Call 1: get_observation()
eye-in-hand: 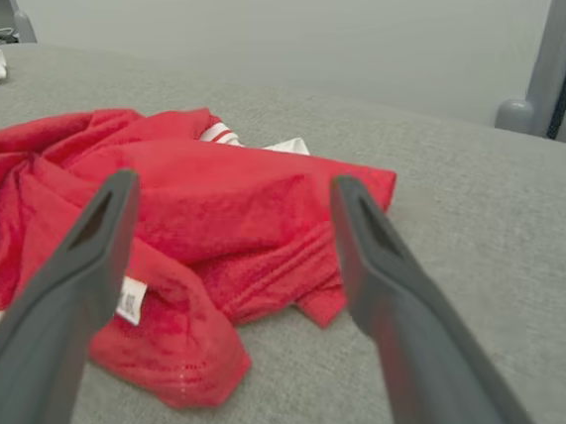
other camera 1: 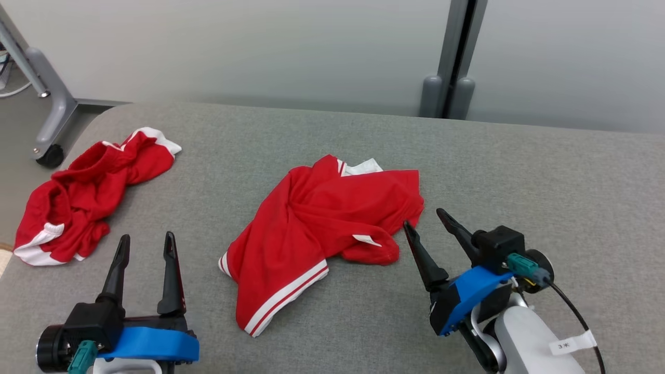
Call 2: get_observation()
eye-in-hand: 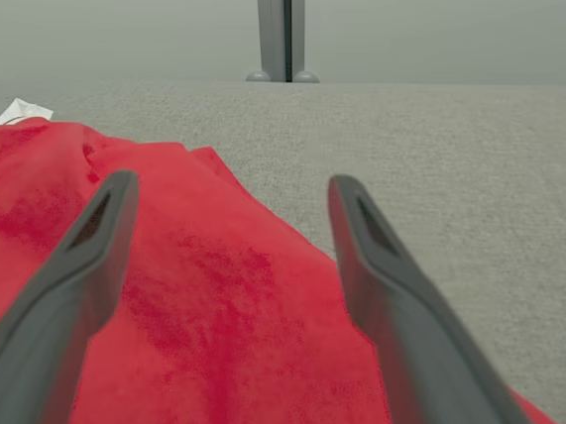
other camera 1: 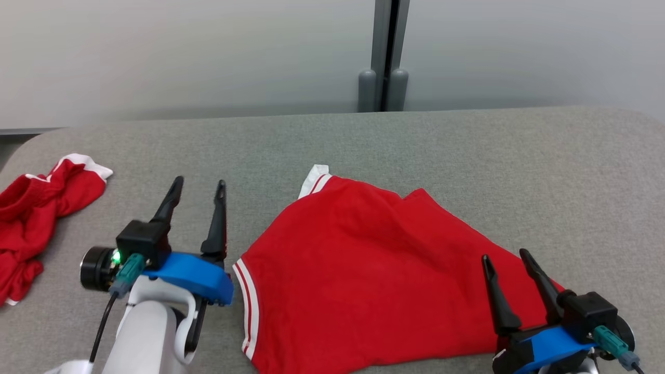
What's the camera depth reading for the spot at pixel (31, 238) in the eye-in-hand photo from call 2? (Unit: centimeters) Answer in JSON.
{"estimate_cm": 23.0}
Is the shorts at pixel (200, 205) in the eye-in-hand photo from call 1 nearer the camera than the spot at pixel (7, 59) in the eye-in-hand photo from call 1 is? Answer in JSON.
{"estimate": true}
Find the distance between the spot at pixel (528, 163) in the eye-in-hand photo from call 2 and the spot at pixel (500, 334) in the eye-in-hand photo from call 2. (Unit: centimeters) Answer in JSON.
{"estimate_cm": 13.3}
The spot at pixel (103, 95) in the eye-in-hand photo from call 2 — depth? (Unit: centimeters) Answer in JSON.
{"estimate_cm": 39.9}
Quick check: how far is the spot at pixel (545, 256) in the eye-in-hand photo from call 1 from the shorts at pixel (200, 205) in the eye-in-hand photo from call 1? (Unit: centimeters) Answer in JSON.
{"estimate_cm": 16.9}
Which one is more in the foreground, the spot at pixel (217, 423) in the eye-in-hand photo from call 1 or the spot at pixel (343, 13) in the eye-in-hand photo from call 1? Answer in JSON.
{"estimate": "spot at pixel (217, 423) in the eye-in-hand photo from call 1"}
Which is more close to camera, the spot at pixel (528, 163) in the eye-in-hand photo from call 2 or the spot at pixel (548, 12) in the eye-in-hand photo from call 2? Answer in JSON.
{"estimate": "spot at pixel (528, 163) in the eye-in-hand photo from call 2"}
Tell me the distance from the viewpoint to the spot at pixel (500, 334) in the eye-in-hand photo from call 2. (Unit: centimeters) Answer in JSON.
{"estimate_cm": 20.8}
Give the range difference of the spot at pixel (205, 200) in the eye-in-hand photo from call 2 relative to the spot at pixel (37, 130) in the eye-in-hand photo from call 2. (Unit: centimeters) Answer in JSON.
{"estimate_cm": -6.5}
